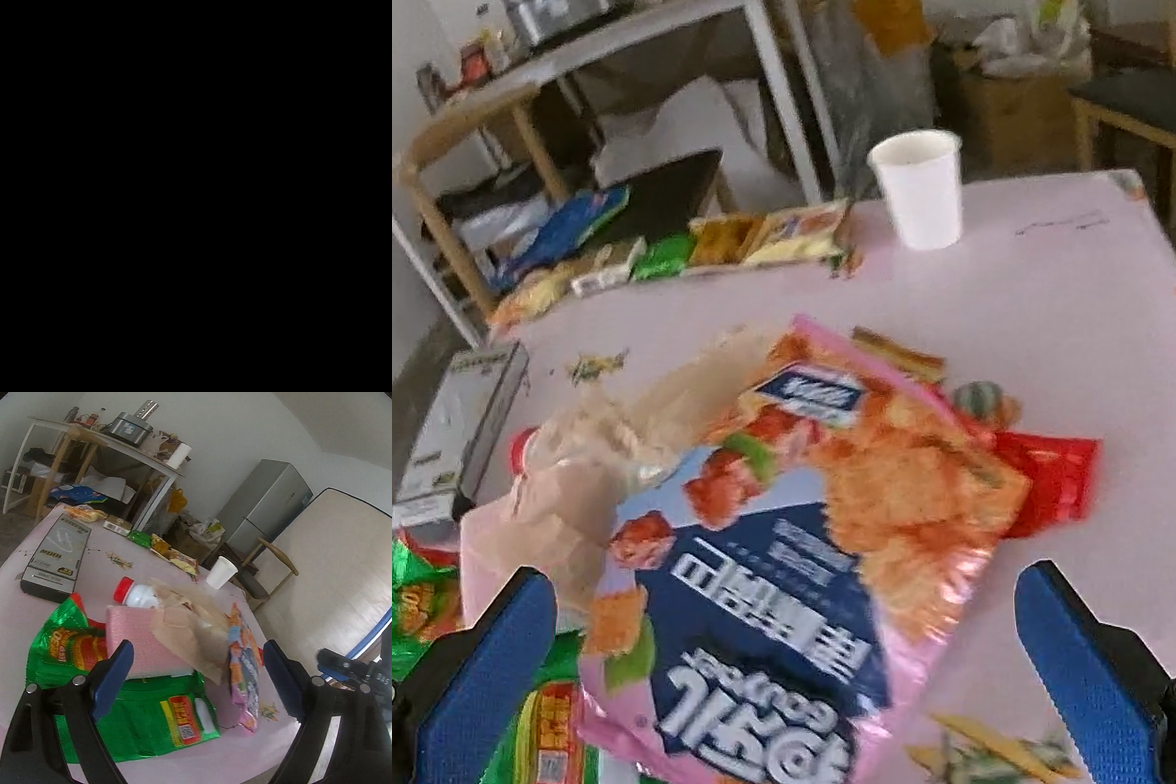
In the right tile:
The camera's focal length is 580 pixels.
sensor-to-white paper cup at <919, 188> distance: 42.5 cm
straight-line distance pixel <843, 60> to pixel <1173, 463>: 158.0 cm
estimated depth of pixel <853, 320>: 42.3 cm
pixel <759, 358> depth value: 31.5 cm
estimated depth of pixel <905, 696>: 20.0 cm
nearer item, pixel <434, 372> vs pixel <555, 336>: pixel <555, 336>
